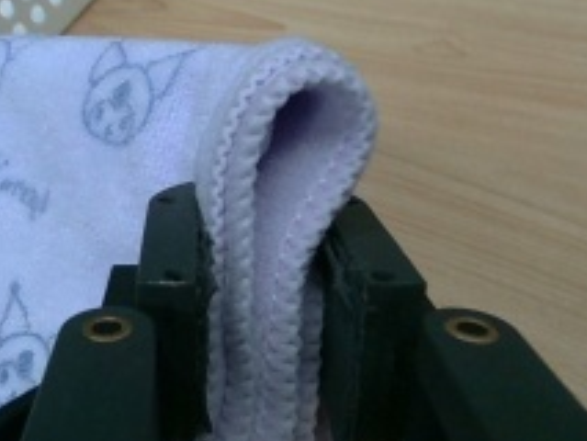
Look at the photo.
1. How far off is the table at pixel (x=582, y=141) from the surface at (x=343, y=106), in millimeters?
About 171 mm apart.
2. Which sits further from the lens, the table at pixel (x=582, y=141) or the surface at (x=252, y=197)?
The table at pixel (x=582, y=141) is further.
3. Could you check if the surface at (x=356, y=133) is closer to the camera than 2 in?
No.
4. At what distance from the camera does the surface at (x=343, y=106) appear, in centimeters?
I'd estimate 9 cm.
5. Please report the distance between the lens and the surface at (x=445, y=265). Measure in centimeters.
It's about 21 cm away.
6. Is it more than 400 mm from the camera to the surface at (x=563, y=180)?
No.
